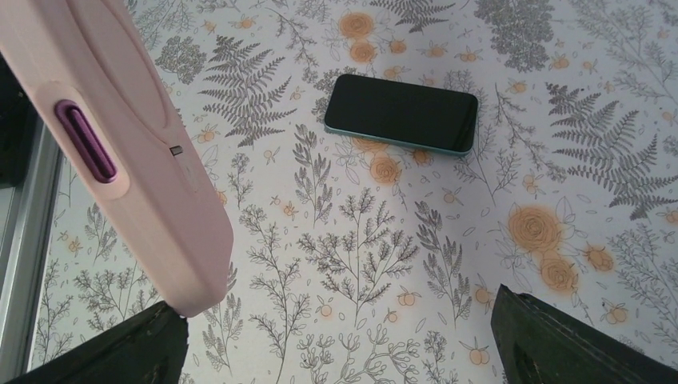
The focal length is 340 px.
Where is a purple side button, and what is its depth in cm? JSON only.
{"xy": [85, 140], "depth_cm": 7.4}
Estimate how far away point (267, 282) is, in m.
0.30
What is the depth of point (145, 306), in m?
0.29
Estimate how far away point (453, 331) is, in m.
0.28
